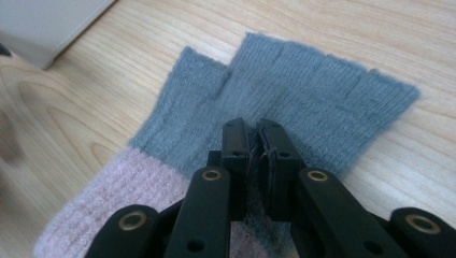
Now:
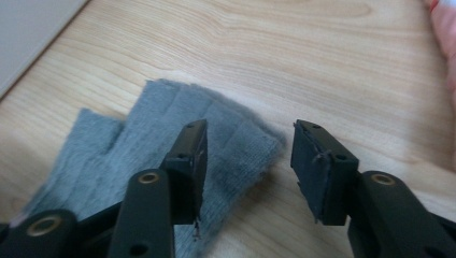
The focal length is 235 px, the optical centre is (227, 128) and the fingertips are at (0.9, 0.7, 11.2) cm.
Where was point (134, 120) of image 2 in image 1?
[241, 69]
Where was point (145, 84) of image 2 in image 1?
[245, 36]
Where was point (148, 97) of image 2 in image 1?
[251, 48]
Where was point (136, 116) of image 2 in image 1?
[241, 65]
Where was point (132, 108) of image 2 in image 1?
[235, 57]
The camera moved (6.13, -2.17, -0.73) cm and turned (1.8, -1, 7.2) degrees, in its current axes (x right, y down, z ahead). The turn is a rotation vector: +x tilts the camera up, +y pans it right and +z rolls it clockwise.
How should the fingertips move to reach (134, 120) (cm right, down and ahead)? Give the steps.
Match in image 1: (241, 69)
Lens distortion: small
With the camera's turn undone = (241, 69) rotated by (-1.8, 1, -7.2) degrees = (238, 75)
Parallax in x = 238 - 134 = 104 px
Pixels from centre = 238 - 227 = 11 px
Depth = (focal length * move right - pixels from centre * move ahead) / parallax = (235 * 6.13 - 11 * (-0.73)) / 104 = (1440.55 - (-8.03)) / 104 = 1448.58 / 104 = 13.9 cm
Right of the camera = (x - centre x) * depth / focal length = (134 - 227) * 13.9 / 235 = -5.5 cm
Down from the camera = (y - centre y) * depth / focal length = (120 - 128) * 13.9 / 235 = -0.5 cm
Offset = (right, down, depth) - fingertips = (-5.5, -0.5, 13.9) - (0.9, 0.7, 11.2) = (-6.4, -1.2, 2.7) cm
Would closing now pinch that exact spot? no
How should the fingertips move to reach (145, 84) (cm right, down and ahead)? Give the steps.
Match in image 1: (245, 36)
Lens distortion: small
With the camera's turn undone = (245, 36) rotated by (-1.8, 1, -7.2) degrees = (238, 43)
Parallax in x = 238 - 145 = 93 px
Pixels from centre = 238 - 227 = 11 px
Depth = (focal length * move right - pixels from centre * move ahead) / parallax = (235 * 6.13 - 11 * (-0.73)) / 93 = (1440.55 - (-8.03)) / 93 = 1448.58 / 93 = 15.6 cm
Right of the camera = (x - centre x) * depth / focal length = (145 - 227) * 15.6 / 235 = -5.4 cm
Down from the camera = (y - centre y) * depth / focal length = (84 - 128) * 15.6 / 235 = -2.9 cm
Offset = (right, down, depth) - fingertips = (-5.4, -2.9, 15.6) - (0.9, 0.7, 11.2) = (-6.3, -3.6, 4.4) cm
Would closing now pinch that exact spot? no
